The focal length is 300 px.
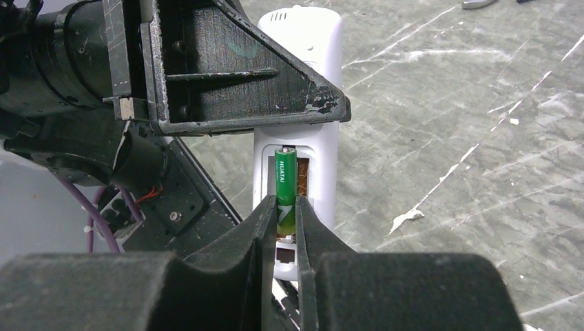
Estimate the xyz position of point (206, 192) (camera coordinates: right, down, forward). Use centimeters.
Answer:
(-10.7, 3.3, 35.0)

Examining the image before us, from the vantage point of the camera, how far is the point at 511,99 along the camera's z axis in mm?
281

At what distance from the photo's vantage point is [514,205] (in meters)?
0.250

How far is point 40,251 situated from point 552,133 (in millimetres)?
608

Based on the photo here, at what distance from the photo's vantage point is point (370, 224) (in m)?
0.282

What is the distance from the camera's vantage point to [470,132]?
0.927 feet

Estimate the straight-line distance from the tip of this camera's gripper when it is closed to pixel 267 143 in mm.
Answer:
30

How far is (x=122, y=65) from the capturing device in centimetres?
13.2

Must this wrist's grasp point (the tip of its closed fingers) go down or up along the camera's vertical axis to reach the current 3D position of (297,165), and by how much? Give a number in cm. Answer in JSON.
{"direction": "up", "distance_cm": 1.8}

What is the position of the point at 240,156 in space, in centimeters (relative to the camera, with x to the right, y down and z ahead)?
(-6.8, -0.9, 35.7)

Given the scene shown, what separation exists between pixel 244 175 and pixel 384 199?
158mm

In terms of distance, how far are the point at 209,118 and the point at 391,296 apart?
127 millimetres

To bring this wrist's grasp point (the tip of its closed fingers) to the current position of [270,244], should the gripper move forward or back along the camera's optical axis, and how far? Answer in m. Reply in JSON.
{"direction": "back", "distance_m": 0.039}

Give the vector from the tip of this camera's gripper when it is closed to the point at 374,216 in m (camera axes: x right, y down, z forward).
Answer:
(0.079, 0.031, 0.135)

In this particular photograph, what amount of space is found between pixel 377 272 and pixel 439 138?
0.952ft

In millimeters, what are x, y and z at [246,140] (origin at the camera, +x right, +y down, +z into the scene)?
(-62, -29, 362)

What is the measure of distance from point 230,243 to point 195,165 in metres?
0.302

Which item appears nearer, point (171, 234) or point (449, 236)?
point (449, 236)

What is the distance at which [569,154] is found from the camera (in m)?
0.250

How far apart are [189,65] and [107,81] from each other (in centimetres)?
5.0

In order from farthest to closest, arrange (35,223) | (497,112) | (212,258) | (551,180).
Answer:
(35,223)
(497,112)
(551,180)
(212,258)

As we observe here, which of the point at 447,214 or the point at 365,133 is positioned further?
the point at 365,133

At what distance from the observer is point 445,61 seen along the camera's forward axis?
12.42 inches

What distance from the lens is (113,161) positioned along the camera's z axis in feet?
0.916

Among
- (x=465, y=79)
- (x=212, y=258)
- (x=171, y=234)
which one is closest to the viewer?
(x=212, y=258)

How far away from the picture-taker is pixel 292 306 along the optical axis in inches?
10.95
